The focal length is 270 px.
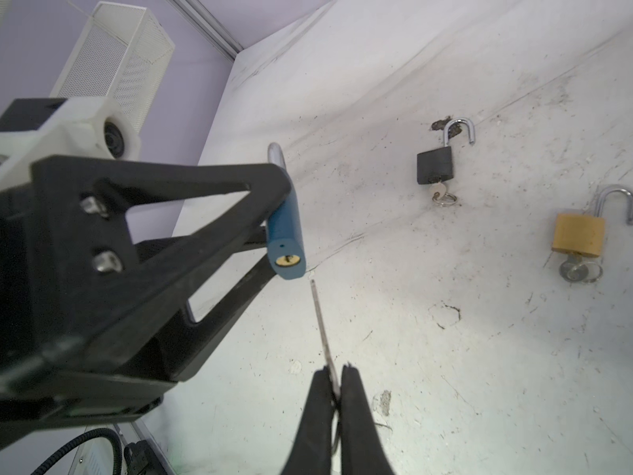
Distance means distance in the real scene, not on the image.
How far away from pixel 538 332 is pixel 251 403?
290 millimetres

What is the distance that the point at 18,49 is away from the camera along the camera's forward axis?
422mm

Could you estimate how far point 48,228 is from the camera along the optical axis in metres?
0.077

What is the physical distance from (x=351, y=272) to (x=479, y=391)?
141mm

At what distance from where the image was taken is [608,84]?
18.3 centimetres

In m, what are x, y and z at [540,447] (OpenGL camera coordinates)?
(0.140, -0.122, -0.160)

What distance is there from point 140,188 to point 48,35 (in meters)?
0.572

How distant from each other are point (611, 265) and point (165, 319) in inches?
9.73

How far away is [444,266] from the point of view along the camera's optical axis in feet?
0.729

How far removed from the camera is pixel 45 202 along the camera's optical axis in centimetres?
8.1

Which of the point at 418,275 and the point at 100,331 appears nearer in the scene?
the point at 100,331

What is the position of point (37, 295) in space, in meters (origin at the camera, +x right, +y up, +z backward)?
(-0.068, -0.013, -0.070)

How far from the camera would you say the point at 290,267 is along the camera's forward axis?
0.121m

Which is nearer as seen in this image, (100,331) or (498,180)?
(100,331)

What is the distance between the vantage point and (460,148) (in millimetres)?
241

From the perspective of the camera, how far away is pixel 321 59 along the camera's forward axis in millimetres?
421

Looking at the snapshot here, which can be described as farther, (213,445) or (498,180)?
(213,445)

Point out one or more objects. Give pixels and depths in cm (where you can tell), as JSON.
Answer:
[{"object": "key", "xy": [323, 325]}, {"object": "blue padlock", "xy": [285, 222], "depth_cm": 11.0}, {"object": "table", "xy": [493, 349], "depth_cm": 18.7}, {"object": "black padlock", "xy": [434, 165], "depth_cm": 24.1}, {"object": "brass padlock", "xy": [578, 234], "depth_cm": 16.7}]
